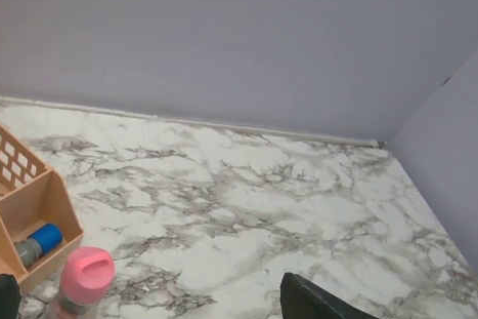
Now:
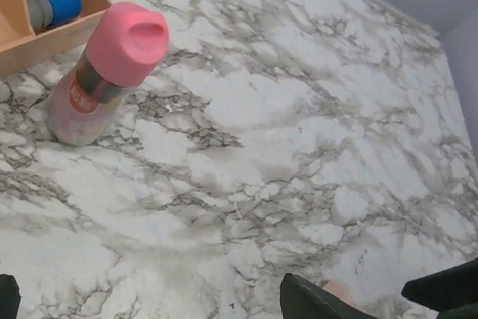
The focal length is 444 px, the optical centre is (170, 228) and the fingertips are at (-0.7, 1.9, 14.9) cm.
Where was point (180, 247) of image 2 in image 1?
out of view
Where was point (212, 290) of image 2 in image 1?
out of view
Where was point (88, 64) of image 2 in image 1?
[62, 294]
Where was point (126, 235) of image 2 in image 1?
out of view
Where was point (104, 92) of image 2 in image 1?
[78, 309]
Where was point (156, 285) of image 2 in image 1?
out of view
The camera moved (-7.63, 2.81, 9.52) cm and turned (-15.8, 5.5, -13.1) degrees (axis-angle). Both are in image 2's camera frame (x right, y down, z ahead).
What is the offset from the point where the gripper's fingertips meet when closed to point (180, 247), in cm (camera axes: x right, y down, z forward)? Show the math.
In image 1: out of view, so can't triangulate
Estimated depth ≈ 39.0 cm
Right of the camera = (x − centre x) × depth ÷ focal length = (180 − 170) × 39.0 ÷ 444 = 0.9 cm
Down from the camera = (y − centre y) × depth ÷ focal length = (247 − 228) × 39.0 ÷ 444 = 1.7 cm
From the fingertips = (right, down, depth) − fingertips = (0.9, 1.7, 39.0) − (-0.7, 1.9, 14.9) = (1.6, -0.2, 24.1) cm
Between the fingers? no
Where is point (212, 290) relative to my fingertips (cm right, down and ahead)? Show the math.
In image 1: out of view, so can't triangulate
Estimated depth ≈ 39.6 cm
Right of the camera = (x − centre x) × depth ÷ focal length = (212 − 170) × 39.6 ÷ 444 = 3.7 cm
Down from the camera = (y − centre y) × depth ÷ focal length = (290 − 228) × 39.6 ÷ 444 = 5.5 cm
From the fingertips = (right, down, depth) − fingertips = (3.7, 5.5, 39.6) − (-0.7, 1.9, 14.9) = (4.4, 3.6, 24.7) cm
Between the fingers? no
